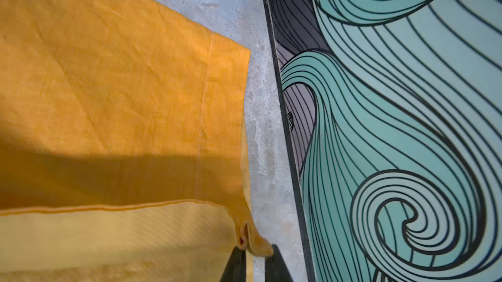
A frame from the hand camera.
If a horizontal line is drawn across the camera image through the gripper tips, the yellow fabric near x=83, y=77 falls above it.
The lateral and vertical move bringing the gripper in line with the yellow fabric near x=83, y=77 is 11cm to the left and 7cm up.
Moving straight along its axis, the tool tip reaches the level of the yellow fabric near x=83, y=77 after 7cm.
